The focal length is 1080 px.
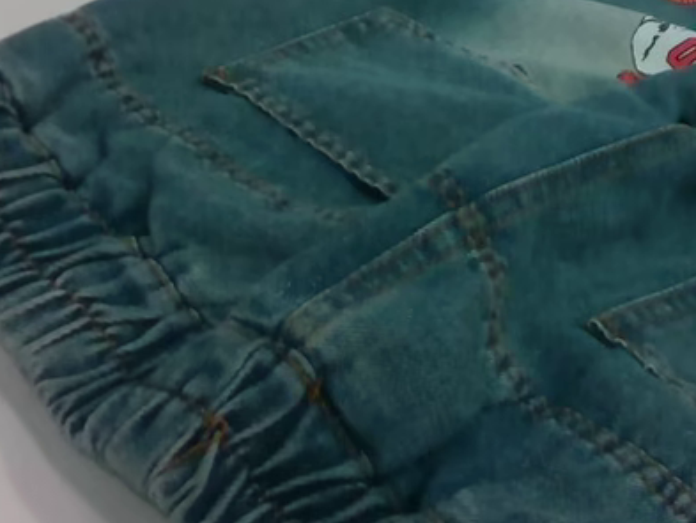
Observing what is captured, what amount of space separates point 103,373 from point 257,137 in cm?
12.4

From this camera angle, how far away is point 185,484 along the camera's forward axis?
23.6 cm

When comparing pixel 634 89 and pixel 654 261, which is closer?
pixel 654 261

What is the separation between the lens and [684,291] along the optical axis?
346 millimetres

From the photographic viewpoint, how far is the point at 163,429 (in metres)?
0.24

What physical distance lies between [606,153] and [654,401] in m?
0.11

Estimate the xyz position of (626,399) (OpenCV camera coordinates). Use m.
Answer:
(0.076, 0.038, 0.294)

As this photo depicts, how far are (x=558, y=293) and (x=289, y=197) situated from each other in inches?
3.43

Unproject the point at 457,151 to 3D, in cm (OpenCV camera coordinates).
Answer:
(3.9, -3.9, 37.9)

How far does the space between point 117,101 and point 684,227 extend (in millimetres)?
196

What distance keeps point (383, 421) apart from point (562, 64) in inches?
10.18

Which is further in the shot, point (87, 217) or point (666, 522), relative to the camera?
point (87, 217)

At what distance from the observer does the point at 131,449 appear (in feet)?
0.79

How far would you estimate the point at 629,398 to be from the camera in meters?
0.29

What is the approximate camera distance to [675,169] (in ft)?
1.26

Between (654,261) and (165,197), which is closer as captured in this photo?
(165,197)

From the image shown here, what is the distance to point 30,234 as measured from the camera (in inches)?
11.08

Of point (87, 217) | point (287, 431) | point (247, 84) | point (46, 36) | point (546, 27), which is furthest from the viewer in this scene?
point (546, 27)

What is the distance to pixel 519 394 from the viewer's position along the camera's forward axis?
28.5 cm

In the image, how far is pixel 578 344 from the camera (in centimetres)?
30.9

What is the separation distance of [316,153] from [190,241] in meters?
0.08

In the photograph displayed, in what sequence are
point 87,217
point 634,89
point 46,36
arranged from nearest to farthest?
1. point 87,217
2. point 46,36
3. point 634,89

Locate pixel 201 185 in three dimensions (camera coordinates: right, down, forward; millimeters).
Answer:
(-43, -22, 315)
